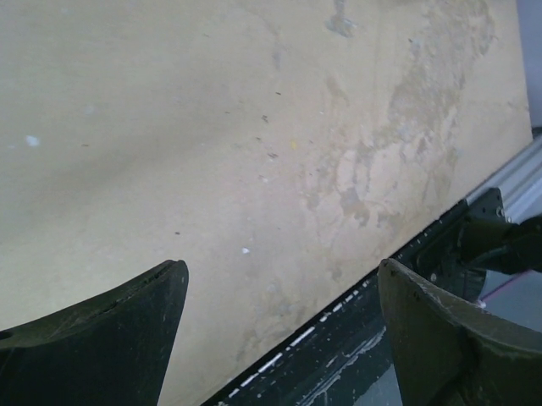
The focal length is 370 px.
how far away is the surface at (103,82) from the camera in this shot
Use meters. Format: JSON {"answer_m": 0.25}
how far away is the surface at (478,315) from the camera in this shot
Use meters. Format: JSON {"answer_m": 0.08}
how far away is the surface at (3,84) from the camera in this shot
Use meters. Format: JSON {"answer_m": 0.22}
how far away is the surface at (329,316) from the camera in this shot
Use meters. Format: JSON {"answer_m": 0.36}
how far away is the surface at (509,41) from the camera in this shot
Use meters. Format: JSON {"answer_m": 0.50}
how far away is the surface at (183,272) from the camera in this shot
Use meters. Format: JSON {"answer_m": 0.15}
